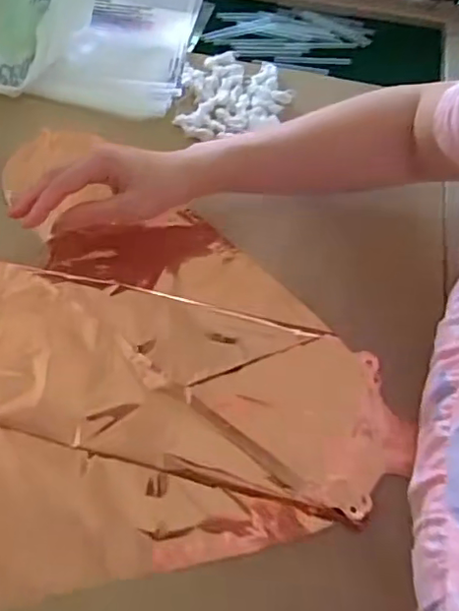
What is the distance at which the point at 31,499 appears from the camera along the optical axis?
1.387ft

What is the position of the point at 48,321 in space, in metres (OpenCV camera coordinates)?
(-0.146, 0.012, 0.453)

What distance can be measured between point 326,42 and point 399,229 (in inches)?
9.35

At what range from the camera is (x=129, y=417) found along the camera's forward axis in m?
0.448

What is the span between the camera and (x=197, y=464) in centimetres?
44.8

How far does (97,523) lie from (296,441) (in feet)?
0.510

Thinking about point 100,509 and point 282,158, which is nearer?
point 100,509

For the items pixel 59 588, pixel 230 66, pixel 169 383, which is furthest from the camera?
pixel 230 66

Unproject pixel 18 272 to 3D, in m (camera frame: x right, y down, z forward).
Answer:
(-0.177, -0.027, 0.459)

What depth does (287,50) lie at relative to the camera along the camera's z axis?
60.7cm

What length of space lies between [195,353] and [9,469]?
0.163 meters

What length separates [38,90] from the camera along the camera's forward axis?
52.5cm

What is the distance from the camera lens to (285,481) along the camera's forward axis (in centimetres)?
45.1

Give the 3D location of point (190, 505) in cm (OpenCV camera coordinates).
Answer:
(-3.2, 13.6, 44.1)

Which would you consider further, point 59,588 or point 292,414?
point 292,414

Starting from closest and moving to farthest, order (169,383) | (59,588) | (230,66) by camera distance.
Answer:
(59,588) → (169,383) → (230,66)

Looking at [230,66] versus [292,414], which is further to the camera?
[230,66]

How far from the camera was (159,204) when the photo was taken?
0.426 m

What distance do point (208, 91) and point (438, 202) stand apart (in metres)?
0.235

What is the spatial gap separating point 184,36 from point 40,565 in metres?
0.504

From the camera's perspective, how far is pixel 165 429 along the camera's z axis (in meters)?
0.450

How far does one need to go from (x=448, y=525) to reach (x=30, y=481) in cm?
26.4

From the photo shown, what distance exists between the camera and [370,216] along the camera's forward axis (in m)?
0.528
